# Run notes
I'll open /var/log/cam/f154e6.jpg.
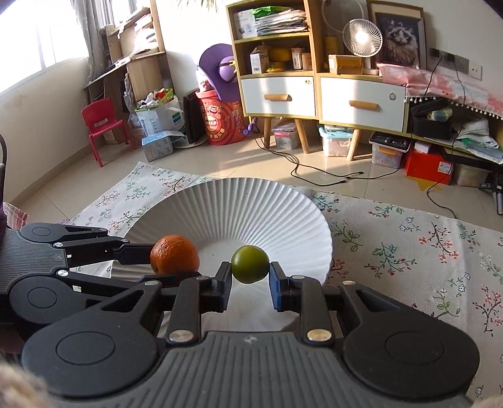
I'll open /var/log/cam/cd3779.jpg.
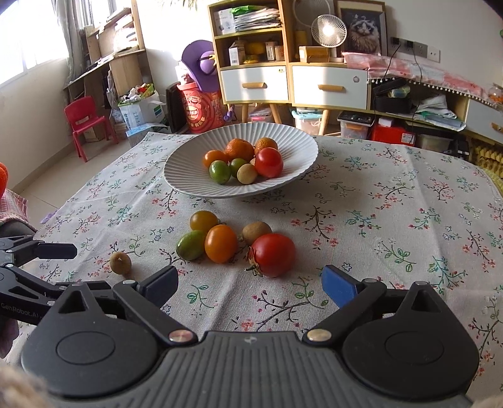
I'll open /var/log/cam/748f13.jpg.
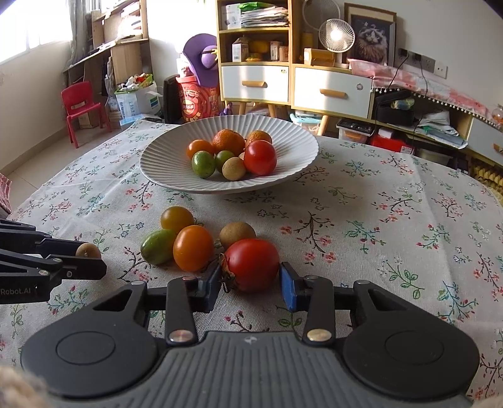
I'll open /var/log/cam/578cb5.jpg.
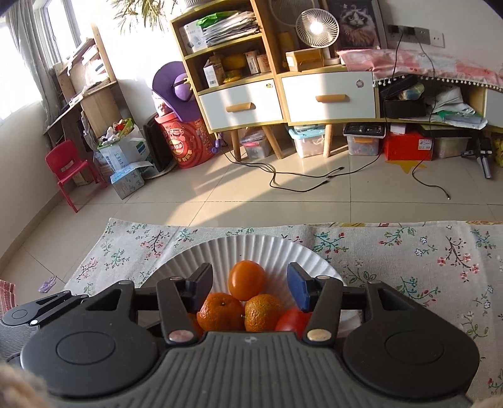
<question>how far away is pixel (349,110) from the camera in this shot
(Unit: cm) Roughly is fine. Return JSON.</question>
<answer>{"result_cm": 79}</answer>
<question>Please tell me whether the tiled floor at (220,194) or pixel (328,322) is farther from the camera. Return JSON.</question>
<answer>{"result": "tiled floor at (220,194)"}</answer>
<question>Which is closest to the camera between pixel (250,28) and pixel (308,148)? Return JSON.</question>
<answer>{"result": "pixel (250,28)"}</answer>
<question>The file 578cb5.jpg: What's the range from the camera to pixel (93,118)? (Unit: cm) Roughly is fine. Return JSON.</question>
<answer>{"result_cm": 126}</answer>
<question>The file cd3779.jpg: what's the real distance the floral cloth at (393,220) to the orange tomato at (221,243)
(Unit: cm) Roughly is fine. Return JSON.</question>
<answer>{"result_cm": 19}</answer>
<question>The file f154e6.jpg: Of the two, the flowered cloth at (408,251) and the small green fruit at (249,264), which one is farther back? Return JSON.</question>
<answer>{"result": "flowered cloth"}</answer>
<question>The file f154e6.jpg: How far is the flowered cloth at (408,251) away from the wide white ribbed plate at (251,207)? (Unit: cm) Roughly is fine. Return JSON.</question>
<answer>{"result_cm": 18}</answer>
